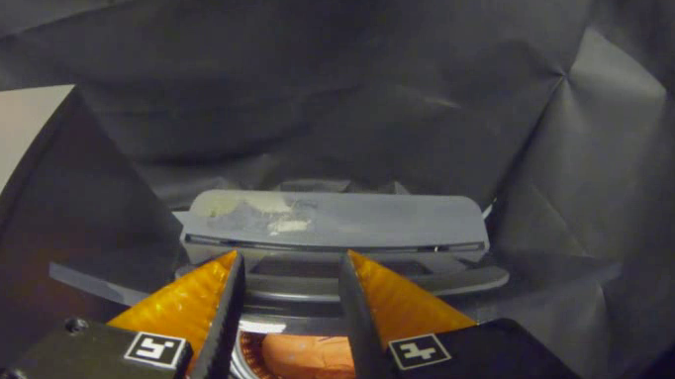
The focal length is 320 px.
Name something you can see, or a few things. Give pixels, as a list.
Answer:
- small toy washing machine [341, 267]

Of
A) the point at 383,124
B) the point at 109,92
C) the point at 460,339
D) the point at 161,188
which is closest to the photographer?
the point at 460,339

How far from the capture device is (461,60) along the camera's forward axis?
0.557m

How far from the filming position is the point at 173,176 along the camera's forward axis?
0.951m

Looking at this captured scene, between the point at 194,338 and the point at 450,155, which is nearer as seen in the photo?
the point at 194,338

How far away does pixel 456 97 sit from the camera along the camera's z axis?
0.643 meters

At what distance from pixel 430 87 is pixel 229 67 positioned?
42.8cm

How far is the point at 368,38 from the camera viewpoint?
52.8 cm

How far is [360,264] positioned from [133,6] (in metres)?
0.559

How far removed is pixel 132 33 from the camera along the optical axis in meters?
0.416

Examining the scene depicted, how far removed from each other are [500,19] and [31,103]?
0.687m

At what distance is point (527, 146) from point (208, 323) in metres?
0.712

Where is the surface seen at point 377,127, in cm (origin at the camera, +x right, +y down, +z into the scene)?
(10.1, -17.4, 77.1)

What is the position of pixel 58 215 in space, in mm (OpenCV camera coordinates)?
(-224, 39, 187)

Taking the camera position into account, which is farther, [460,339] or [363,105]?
[363,105]

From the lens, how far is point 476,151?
2.370 feet

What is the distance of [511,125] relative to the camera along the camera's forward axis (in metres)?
0.610

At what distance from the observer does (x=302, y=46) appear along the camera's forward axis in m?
0.528
